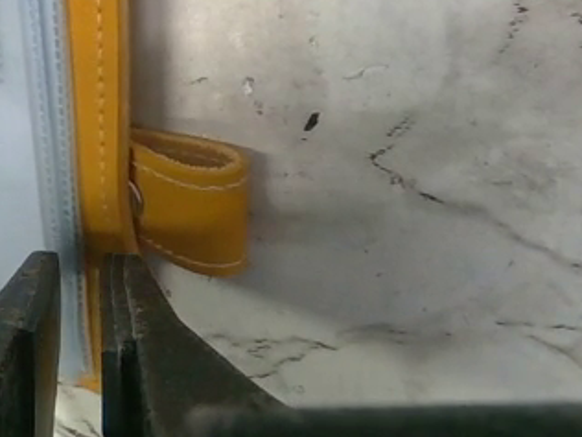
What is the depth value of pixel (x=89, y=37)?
Around 125mm.
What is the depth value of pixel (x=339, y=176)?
Around 136mm.
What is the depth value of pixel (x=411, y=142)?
Around 129mm.
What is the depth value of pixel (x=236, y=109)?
Around 135mm.
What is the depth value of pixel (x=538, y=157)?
Around 125mm.
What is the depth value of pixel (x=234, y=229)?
Around 139mm.
